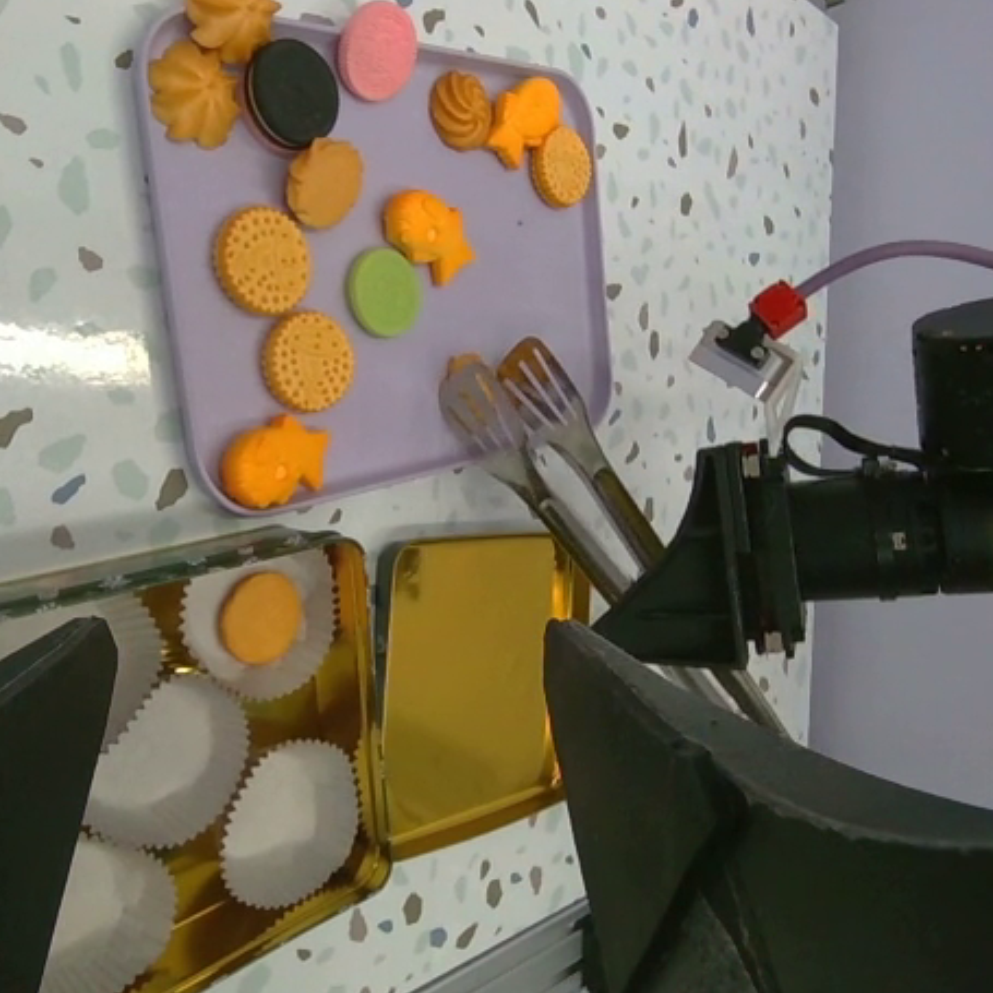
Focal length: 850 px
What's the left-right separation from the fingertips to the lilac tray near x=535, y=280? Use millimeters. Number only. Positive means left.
-110
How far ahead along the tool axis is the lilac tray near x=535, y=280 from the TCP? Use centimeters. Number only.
36
